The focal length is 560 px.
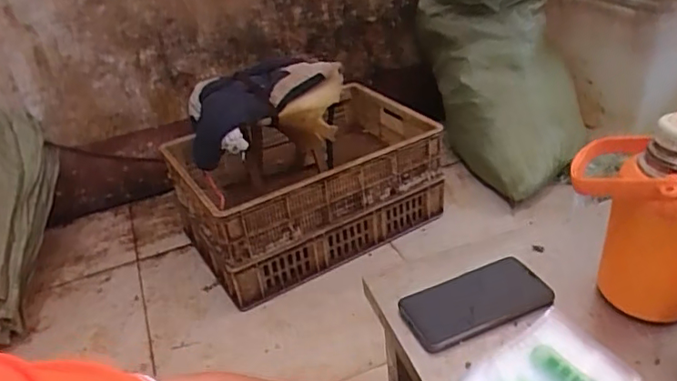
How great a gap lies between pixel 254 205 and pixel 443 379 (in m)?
0.766

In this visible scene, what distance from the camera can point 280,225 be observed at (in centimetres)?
127.7

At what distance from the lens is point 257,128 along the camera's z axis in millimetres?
1348

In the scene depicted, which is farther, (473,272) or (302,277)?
(302,277)

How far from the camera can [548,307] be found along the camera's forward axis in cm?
57.5

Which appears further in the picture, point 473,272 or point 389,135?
point 389,135

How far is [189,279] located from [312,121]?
552mm

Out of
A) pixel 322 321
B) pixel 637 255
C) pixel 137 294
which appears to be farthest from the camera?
pixel 137 294

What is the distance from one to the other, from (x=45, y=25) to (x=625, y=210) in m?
1.589

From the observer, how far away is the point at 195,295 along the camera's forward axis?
4.656ft

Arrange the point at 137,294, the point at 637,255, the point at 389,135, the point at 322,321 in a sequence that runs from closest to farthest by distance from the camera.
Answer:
the point at 637,255 → the point at 322,321 → the point at 137,294 → the point at 389,135

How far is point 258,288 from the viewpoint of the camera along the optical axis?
132.1 centimetres

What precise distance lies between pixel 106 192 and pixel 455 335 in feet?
5.419

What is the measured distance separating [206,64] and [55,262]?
748 millimetres

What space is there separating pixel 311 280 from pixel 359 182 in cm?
27.1

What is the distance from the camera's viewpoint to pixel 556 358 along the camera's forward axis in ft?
1.694

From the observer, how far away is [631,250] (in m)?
0.523

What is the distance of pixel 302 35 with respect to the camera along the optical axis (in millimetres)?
1960

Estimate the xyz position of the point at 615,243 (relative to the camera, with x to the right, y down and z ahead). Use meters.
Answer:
(0.264, 0.050, 0.523)

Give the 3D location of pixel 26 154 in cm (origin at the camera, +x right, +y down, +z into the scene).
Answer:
(-84.8, -10.0, 156.6)

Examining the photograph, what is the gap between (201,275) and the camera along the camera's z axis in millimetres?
1479

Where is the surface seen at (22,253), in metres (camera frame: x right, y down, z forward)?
(-0.803, 0.159, 1.465)

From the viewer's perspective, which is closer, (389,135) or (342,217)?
(342,217)
